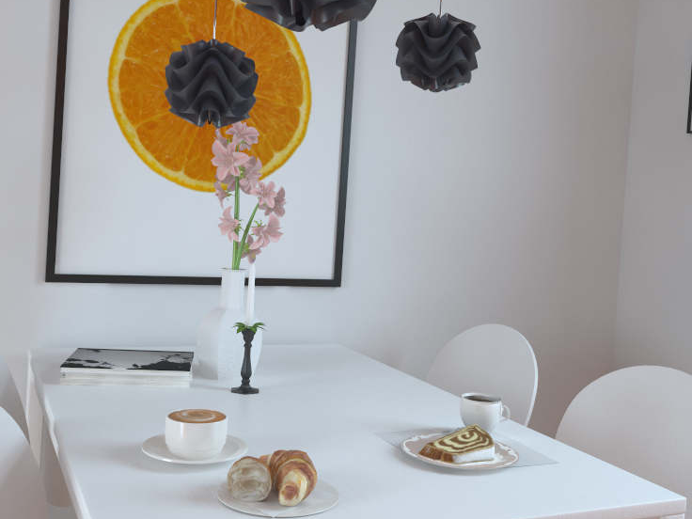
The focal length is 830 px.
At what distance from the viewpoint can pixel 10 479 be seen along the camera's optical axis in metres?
1.35

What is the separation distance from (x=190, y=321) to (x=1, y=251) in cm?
51

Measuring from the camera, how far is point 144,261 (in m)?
2.16

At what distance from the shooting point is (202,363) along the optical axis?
6.10 feet

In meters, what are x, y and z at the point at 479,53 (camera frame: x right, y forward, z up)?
(0.41, 2.54, 0.64)

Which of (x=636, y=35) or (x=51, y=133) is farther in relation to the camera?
(x=636, y=35)

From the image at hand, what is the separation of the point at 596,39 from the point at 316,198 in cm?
113

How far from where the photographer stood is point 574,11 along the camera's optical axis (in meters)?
2.68

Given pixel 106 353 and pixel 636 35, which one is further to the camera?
pixel 636 35

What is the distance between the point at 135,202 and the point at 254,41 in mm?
537

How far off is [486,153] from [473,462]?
1416 mm

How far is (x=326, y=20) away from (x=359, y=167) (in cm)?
88

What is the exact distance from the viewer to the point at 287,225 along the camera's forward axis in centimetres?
232

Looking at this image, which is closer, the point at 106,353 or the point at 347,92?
the point at 106,353

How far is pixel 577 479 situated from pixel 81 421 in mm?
828

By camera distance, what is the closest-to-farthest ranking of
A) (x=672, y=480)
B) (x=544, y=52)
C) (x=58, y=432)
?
1. (x=58, y=432)
2. (x=672, y=480)
3. (x=544, y=52)

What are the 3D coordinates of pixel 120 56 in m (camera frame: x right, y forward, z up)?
(-0.57, 2.09, 0.51)

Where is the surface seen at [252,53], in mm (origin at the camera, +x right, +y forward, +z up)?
(-253, 2233, 558)

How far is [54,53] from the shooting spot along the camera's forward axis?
2.04m

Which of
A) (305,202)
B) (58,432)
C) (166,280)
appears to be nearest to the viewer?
(58,432)

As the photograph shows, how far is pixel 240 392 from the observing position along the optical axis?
1720 mm

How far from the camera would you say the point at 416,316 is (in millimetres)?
2528

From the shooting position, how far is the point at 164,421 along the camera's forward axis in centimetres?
148
